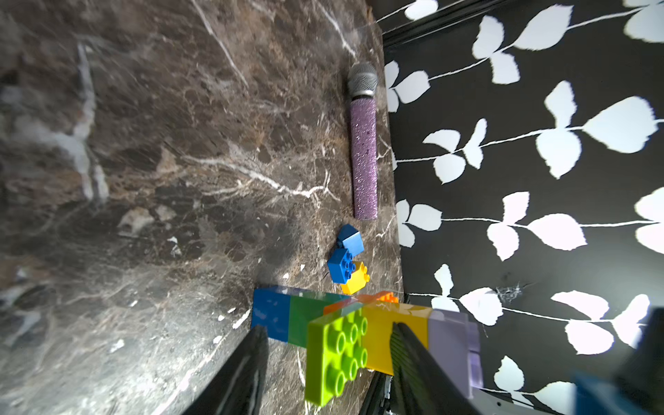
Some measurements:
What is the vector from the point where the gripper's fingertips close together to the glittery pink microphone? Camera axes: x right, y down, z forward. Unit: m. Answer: [0.059, -0.234, 0.272]
